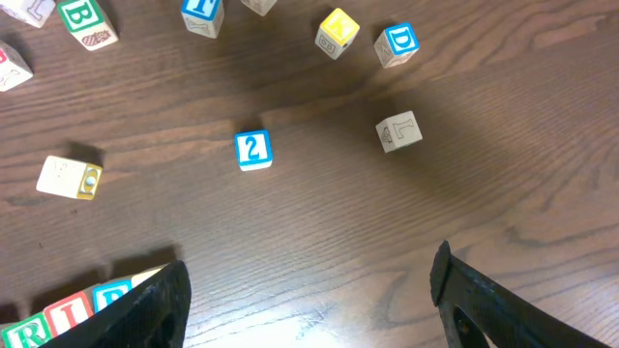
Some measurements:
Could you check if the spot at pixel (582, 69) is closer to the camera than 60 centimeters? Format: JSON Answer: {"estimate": true}
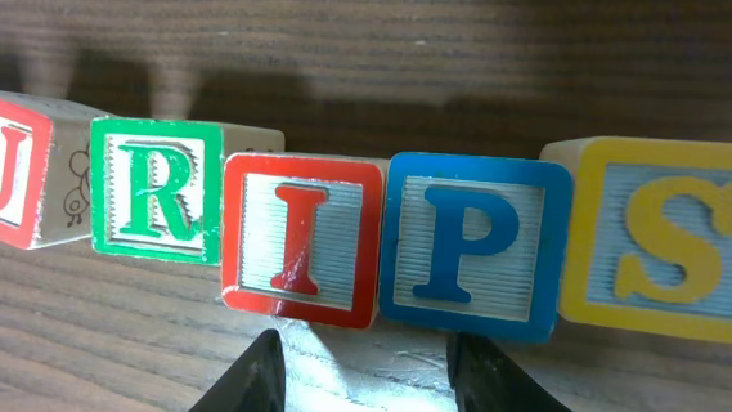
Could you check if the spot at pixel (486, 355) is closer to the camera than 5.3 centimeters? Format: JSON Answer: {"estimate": false}
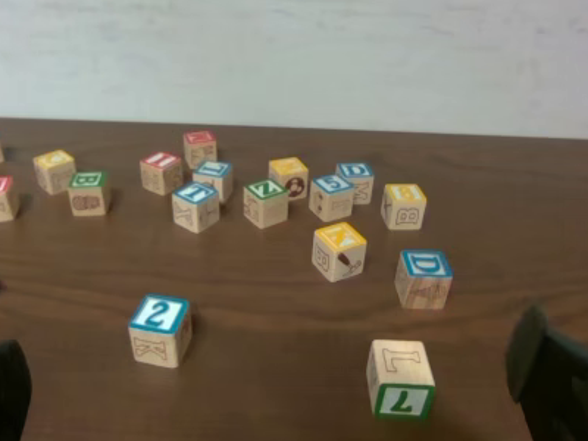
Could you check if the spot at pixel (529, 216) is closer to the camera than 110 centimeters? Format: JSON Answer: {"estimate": true}
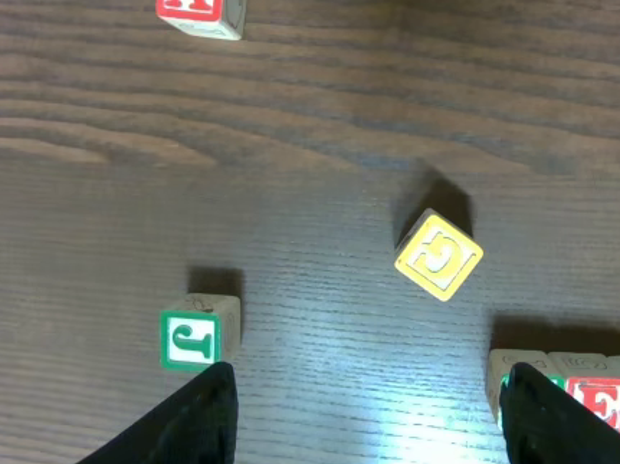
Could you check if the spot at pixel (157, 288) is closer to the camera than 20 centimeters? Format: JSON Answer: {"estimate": false}
